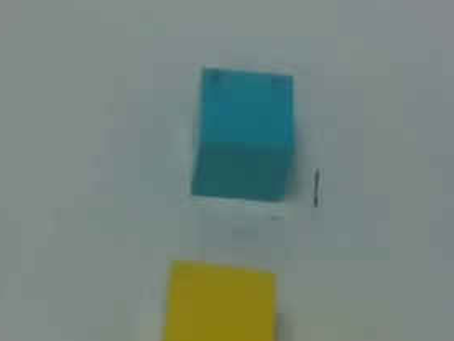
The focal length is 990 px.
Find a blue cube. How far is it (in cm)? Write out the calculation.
Position in the image: (244, 130)
Endpoints: (240, 198), (252, 73)
Apparent size = sqrt((252 - 240)^2 + (198 - 73)^2) = 126 px
Actual size ≈ 5.4 cm
Distance from the camera = focal length * actual size / apparent size = 990 * 5.4 / 126 = 42.4 cm
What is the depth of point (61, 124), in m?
0.453
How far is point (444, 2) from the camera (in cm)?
52.3
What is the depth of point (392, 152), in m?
0.456
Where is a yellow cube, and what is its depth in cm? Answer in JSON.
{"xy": [217, 331], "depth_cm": 35.6}
